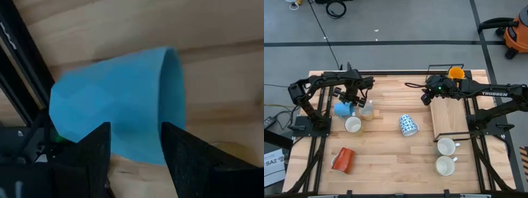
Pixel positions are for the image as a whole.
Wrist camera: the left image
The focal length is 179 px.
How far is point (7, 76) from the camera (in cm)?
23.4
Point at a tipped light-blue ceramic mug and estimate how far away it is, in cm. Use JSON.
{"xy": [121, 104], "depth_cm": 11.2}
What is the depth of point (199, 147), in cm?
7.2
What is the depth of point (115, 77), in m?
0.12
